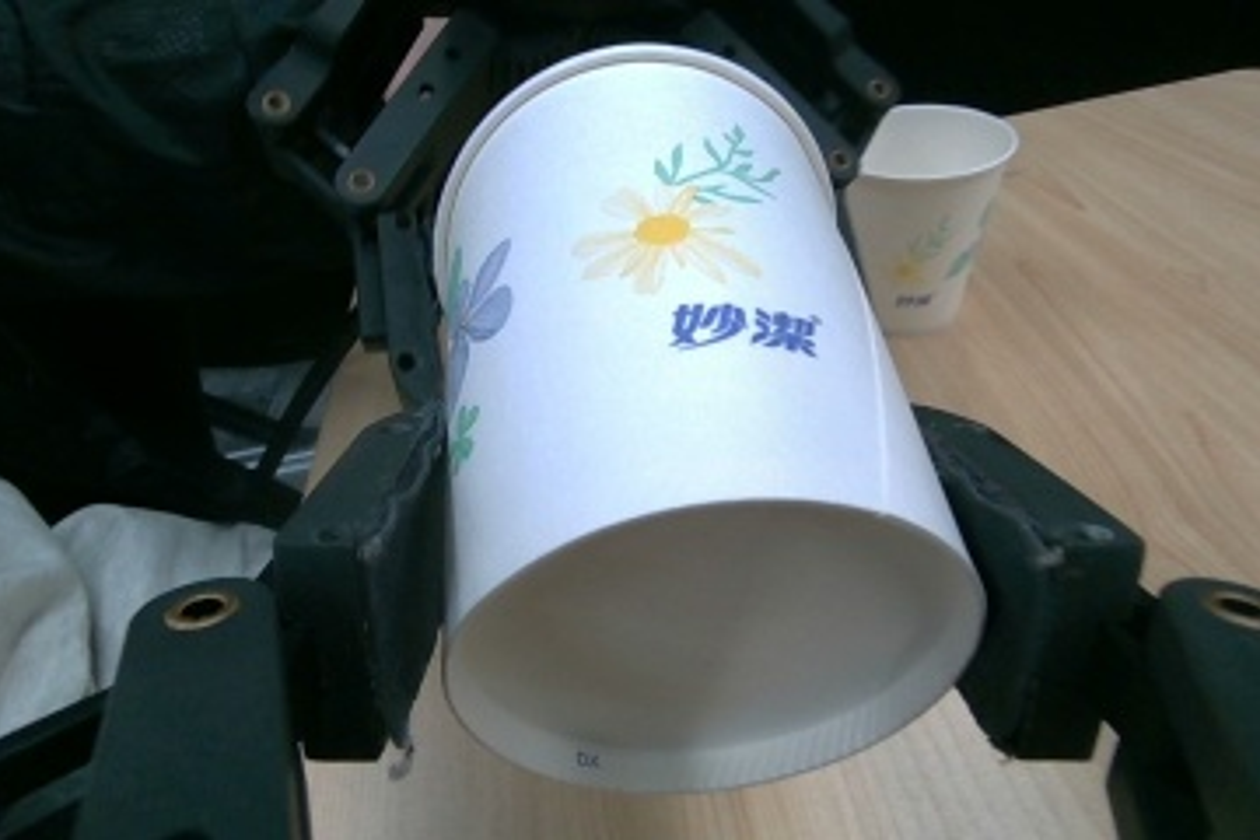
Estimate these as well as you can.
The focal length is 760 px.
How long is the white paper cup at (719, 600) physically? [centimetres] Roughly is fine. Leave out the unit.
9
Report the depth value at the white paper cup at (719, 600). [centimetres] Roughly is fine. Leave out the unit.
7
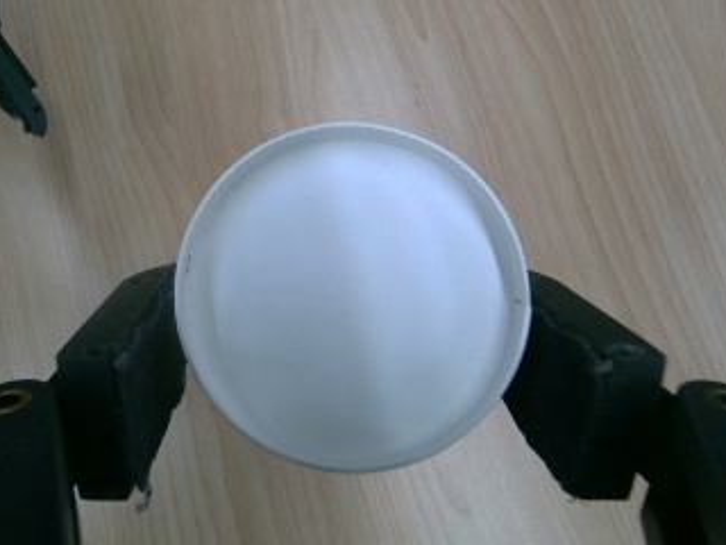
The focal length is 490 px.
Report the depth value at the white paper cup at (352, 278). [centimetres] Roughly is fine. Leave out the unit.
8
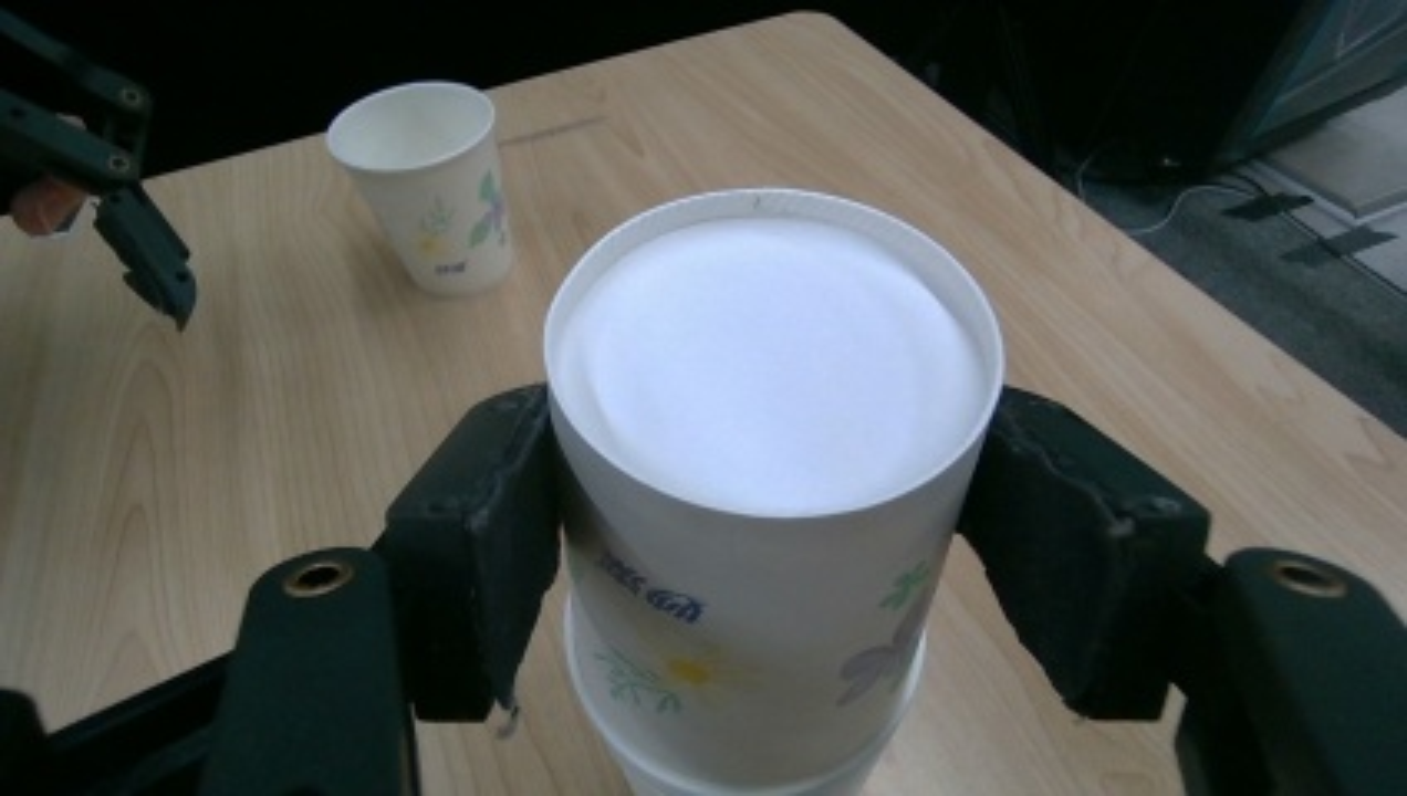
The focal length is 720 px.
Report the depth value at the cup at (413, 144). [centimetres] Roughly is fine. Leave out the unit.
35
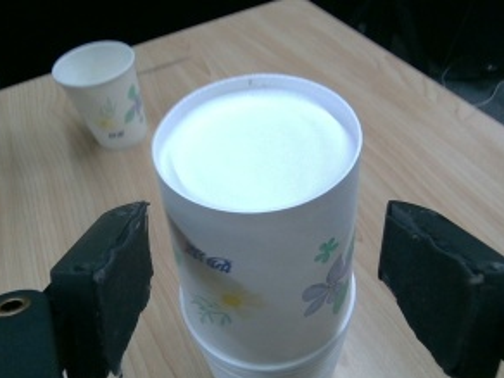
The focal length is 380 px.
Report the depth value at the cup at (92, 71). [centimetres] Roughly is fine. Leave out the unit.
36
